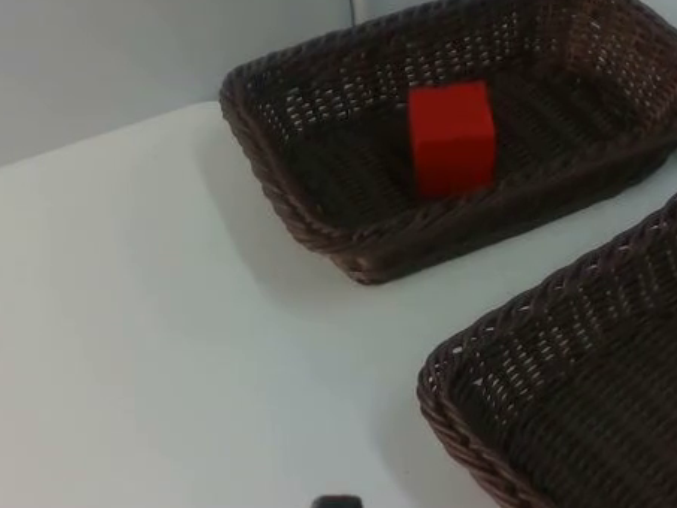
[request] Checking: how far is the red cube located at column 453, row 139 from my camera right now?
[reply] Roughly 560 millimetres.
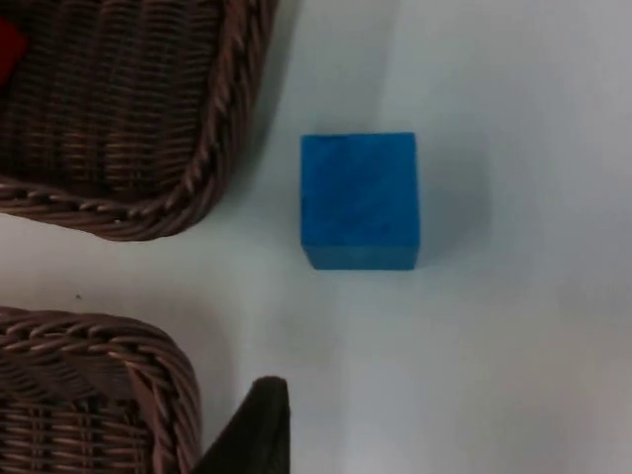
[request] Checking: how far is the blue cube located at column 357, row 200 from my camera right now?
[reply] Roughly 251 millimetres.
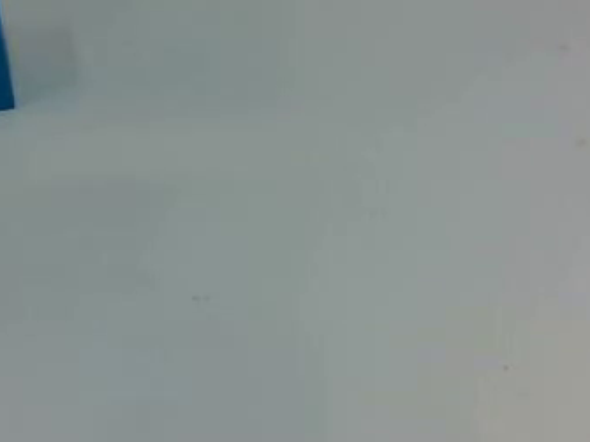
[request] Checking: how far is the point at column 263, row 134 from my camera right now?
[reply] Roughly 557 millimetres.
